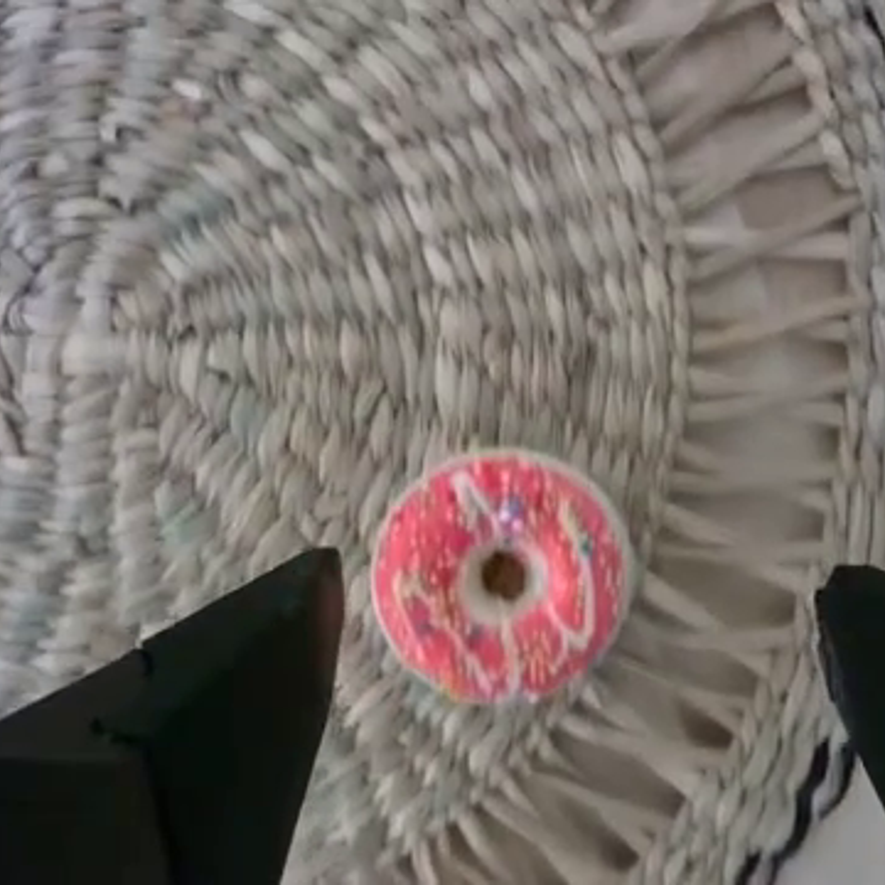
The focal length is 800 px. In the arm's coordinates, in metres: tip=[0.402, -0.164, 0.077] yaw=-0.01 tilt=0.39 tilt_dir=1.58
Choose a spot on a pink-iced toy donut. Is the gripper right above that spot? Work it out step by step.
Pink-iced toy donut: at (500, 576)
Where the gripper would land: (574, 562)
Error right in the picture: about -0.014 m
Error up in the picture: about -0.003 m
Picture right, in the arm's axes = (cos(yaw), sin(yaw)) = (cos(-0.01), sin(-0.01)) = (1.000, -0.010)
Picture up, in the arm's axes = (-sin(yaw), cos(yaw)) = (0.010, 1.000)
Move = error right * picture right + error up * picture up = -0.014 * (1.000, -0.010) + (-0.003) * (0.010, 1.000) = (-0.014, -0.003) m
Goal = tip + move = (0.402, -0.164) + (-0.014, -0.003) = (0.388, -0.167) m
Length of the move = sqrt((-0.014)^2 + (-0.003)^2) = 0.014 m
Lined up (within 0.02 m)? 0.014 < 0.02, so yes
